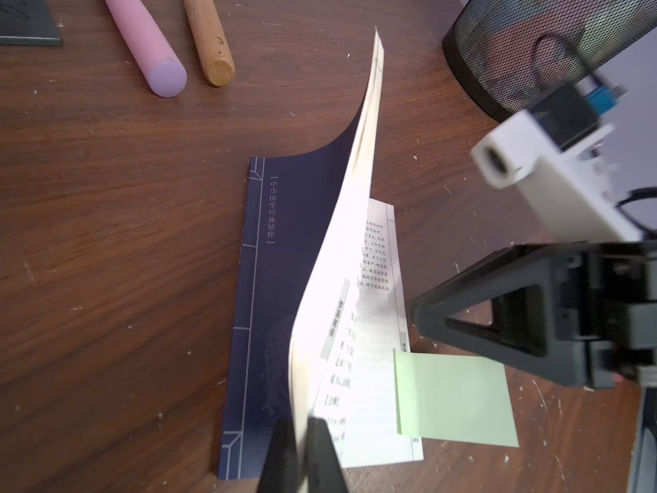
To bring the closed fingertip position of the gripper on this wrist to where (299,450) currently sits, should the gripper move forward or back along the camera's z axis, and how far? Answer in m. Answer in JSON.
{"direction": "back", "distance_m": 0.019}

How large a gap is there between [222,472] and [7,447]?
0.087 m

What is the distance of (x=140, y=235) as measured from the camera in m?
0.146

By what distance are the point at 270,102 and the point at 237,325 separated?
0.565 ft

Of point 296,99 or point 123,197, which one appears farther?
point 296,99

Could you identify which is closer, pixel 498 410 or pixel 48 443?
pixel 48 443

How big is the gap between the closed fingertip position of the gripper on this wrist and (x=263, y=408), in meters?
0.064

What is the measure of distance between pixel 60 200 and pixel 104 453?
0.388 feet

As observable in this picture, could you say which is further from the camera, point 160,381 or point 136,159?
point 136,159

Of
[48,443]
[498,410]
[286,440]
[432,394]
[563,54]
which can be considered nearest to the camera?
[286,440]

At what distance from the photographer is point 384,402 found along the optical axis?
0.596 feet

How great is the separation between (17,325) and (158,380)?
0.064 meters

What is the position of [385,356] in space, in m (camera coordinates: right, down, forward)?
(0.039, 0.073, 0.194)

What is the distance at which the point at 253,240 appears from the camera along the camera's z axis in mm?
177

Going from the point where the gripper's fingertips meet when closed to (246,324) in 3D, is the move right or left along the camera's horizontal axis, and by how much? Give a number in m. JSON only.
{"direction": "left", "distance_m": 0.039}

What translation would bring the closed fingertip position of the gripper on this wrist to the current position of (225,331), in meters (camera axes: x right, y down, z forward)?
(-0.050, -0.010, 0.057)

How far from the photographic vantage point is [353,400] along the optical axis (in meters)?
0.171

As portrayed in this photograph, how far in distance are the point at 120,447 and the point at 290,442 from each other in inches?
3.66

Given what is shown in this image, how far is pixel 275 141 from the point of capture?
0.218 metres

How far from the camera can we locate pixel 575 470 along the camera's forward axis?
252 mm

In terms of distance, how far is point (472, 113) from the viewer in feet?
1.352

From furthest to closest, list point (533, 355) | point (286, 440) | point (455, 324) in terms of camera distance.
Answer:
point (455, 324) → point (533, 355) → point (286, 440)

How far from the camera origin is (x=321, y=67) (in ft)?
0.924

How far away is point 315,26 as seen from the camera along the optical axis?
0.991 feet

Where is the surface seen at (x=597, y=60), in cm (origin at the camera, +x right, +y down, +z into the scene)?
(36.8, -24.0, 43.1)

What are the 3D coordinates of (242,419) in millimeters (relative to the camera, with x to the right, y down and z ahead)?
(-45, 85, 137)

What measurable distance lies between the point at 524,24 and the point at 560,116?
0.349m
